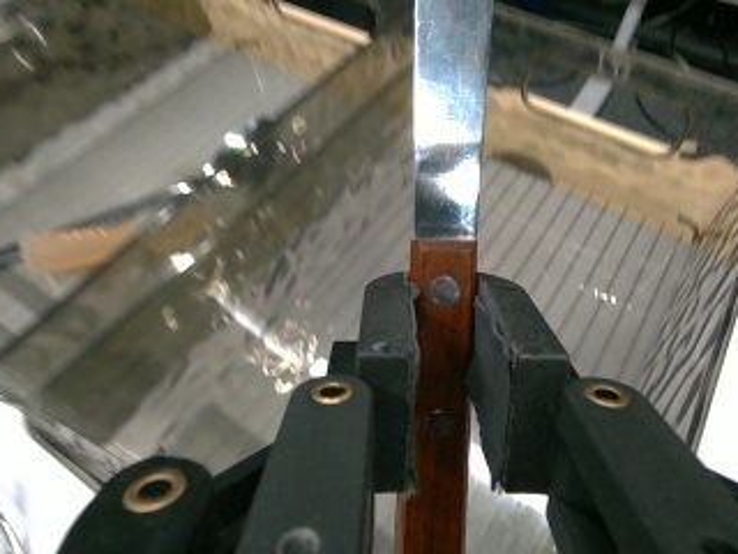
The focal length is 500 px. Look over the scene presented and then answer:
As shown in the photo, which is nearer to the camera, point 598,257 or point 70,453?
point 70,453

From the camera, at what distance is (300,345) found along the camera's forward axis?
22.5 cm

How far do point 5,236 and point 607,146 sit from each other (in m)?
0.32

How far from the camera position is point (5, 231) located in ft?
0.89

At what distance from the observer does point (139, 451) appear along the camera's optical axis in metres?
0.20

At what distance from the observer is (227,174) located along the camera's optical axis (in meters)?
0.19

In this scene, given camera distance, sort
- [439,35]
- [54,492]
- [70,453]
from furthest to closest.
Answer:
[54,492] → [70,453] → [439,35]

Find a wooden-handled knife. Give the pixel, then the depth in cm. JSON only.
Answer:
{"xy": [446, 183], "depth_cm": 8.7}

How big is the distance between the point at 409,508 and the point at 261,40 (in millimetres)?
339

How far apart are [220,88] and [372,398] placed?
31.8cm

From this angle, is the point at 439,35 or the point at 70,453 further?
the point at 70,453

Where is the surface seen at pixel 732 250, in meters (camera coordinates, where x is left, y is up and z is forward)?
(-0.136, 0.010, 0.181)

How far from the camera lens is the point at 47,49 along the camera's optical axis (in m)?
0.32

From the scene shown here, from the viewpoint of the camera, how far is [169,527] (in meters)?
0.05

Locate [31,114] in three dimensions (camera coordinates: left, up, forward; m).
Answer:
(0.198, 0.096, 0.301)

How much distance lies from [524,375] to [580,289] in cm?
18.9

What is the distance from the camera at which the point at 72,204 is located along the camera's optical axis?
280 mm

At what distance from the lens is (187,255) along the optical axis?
18.1cm
